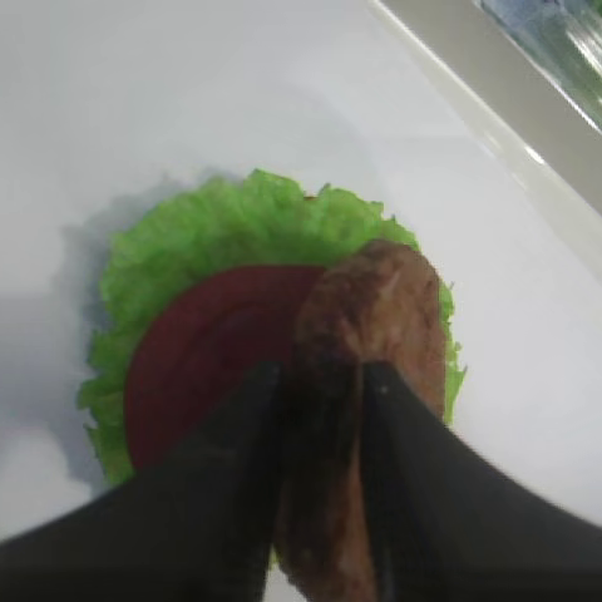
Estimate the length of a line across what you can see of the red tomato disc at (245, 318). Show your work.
Physical span ~ 6.5 cm
Edge pixels: (126, 412), (312, 266)
Span in pixels = sqrt((312 - 126)**2 + (412 - 266)**2) = 236 px
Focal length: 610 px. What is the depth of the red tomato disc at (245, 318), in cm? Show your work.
Depth = focal length * physical span / span in pixels = 610 * 6.5 / 236 = 16.8 cm
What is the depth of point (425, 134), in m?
0.22
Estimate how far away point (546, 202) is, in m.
0.24
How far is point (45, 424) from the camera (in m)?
0.18
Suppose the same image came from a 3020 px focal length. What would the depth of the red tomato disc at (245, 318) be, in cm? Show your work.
Depth = focal length * physical span / span in pixels = 3020 * 6.5 / 236 = 83.2 cm
